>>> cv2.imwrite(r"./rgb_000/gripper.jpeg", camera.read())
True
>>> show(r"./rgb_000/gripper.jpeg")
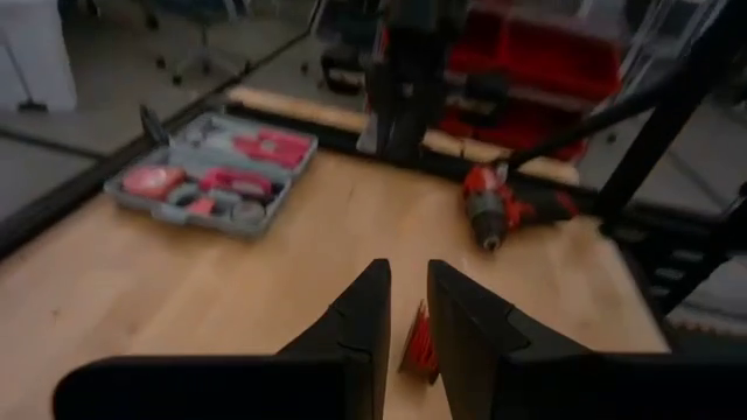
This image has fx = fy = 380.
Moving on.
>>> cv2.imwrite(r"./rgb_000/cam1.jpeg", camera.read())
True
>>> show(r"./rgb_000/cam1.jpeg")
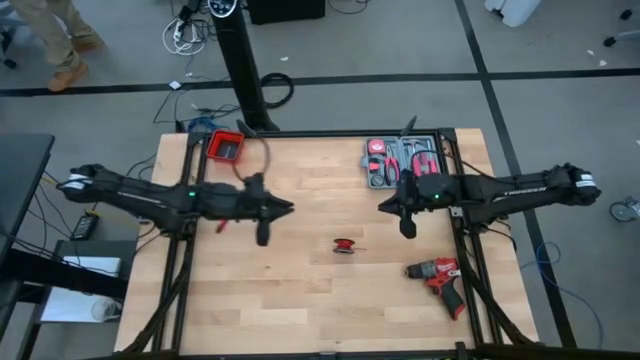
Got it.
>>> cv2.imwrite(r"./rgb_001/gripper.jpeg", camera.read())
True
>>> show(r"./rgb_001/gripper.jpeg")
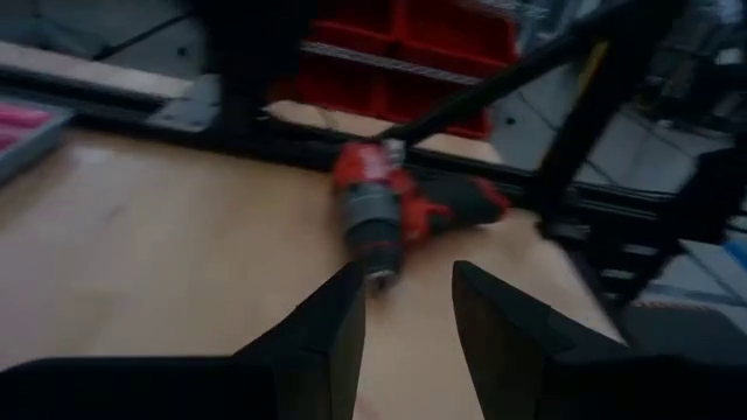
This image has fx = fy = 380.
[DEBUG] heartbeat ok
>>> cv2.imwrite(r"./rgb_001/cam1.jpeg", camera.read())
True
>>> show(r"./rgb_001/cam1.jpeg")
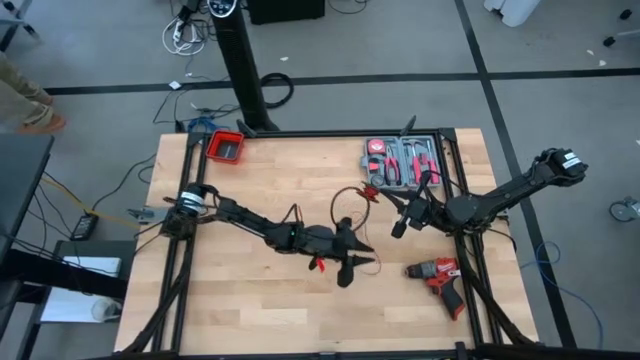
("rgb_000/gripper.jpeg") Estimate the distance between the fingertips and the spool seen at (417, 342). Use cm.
roughly 27.2 centimeters
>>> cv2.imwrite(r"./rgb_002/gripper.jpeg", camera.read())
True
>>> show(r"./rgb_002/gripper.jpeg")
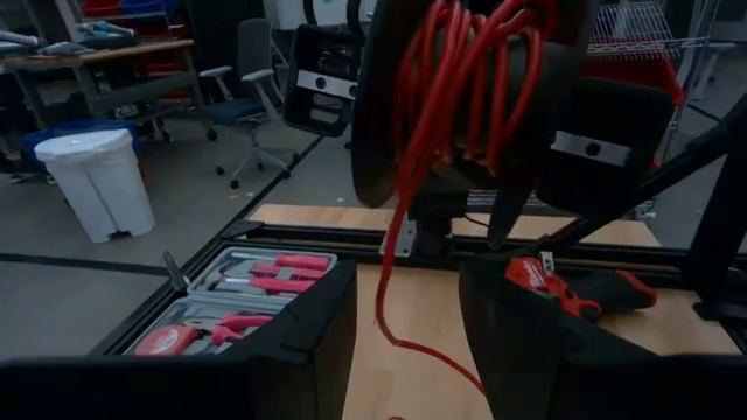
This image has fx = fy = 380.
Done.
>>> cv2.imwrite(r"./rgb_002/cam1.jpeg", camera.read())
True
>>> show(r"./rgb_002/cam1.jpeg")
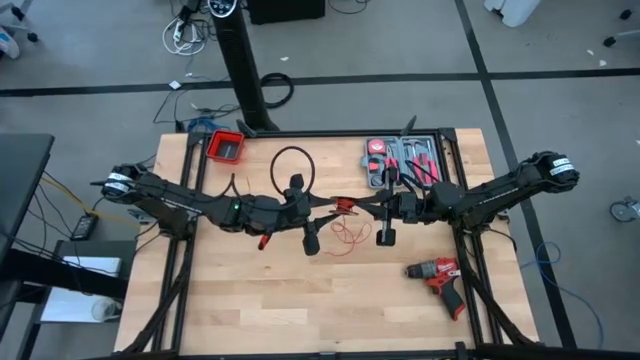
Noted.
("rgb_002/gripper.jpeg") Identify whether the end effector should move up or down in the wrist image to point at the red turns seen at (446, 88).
up
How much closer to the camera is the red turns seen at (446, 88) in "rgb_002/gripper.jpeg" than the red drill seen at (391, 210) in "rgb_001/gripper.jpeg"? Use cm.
22.4 centimeters
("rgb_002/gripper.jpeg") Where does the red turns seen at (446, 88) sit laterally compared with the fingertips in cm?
0.4 centimeters to the right
